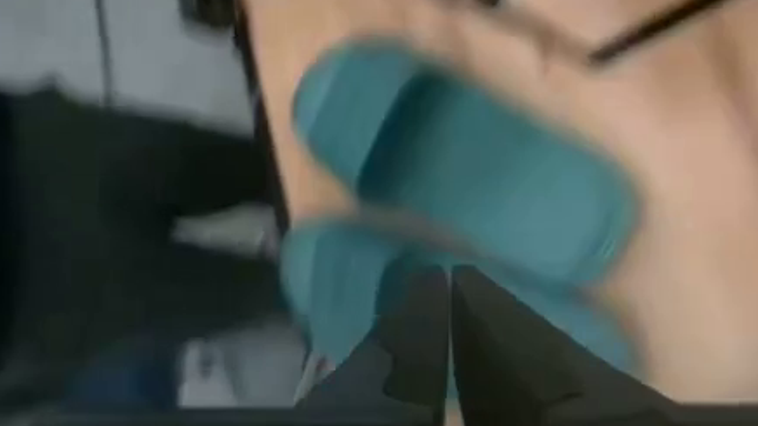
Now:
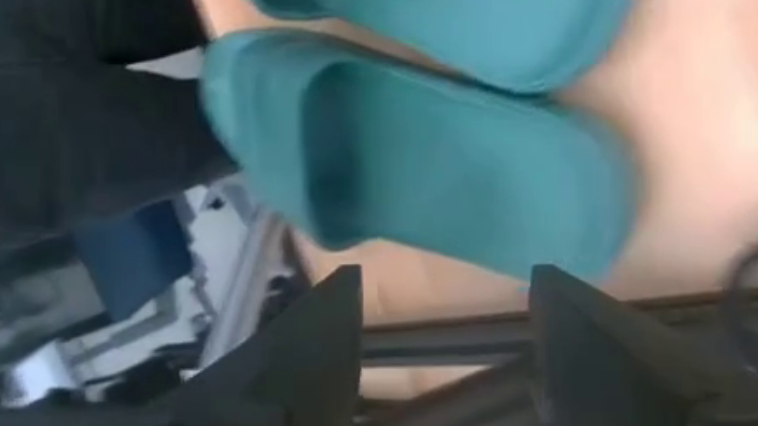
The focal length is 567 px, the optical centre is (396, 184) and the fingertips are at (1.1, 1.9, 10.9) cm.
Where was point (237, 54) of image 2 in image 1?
[324, 228]
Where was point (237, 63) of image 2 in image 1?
[321, 236]
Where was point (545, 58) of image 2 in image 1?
[568, 259]
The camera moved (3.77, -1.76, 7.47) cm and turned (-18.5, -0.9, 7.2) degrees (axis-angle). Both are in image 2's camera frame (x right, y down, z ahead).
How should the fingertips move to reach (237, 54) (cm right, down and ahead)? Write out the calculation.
Match in image 1: (324, 228)
Lens distortion: small
Corrected for the turn = (324, 228) rotated by (18.5, 0.9, -7.2) degrees = (326, 51)
Parallax in x = 326 − 237 = 89 px
Pixels from centre = 326 − 396 = -70 px
Depth = (focal length × move right − pixels from centre × move ahead) ÷ parallax = (567 × 3.77 − (-70) × 7.47) ÷ 89 = (2137.59 − (-522.9)) ÷ 89 = 2660.49 ÷ 89 = 29.9 cm
Right of the camera = (x − centre x) × depth ÷ focal length = (237 − 396) × 29.9 ÷ 567 = -8.4 cm
Down from the camera = (y − centre y) × depth ÷ focal length = (54 − 184) × 29.9 ÷ 567 = -6.9 cm
Offset = (right, down, depth) − fingertips = (-8.4, -6.9, 29.9) − (1.1, 1.9, 10.9) = (-9.5, -8.8, 19.0) cm
If I closed now, would that point be between the fingertips? no
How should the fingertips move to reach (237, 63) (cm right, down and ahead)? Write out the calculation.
Match in image 1: (321, 236)
Lens distortion: small
Corrected for the turn = (321, 236) rotated by (18.5, 0.9, -7.2) degrees = (324, 60)
Parallax in x = 324 − 237 = 87 px
Pixels from centre = 324 − 396 = -72 px
Depth = (focal length × move right − pixels from centre × move ahead) ÷ parallax = (567 × 3.77 − (-72) × 7.47) ÷ 87 = (2137.59 − (-537.84)) ÷ 87 = 2675.43 ÷ 87 = 30.8 cm
Right of the camera = (x − centre x) × depth ÷ focal length = (237 − 396) × 30.8 ÷ 567 = -8.6 cm
Down from the camera = (y − centre y) × depth ÷ focal length = (63 − 184) × 30.8 ÷ 567 = -6.6 cm
Offset = (right, down, depth) − fingertips = (-8.6, -6.6, 30.8) − (1.1, 1.9, 10.9) = (-9.7, -8.5, 19.9) cm
If I closed now, would that point be between the fingertips? no
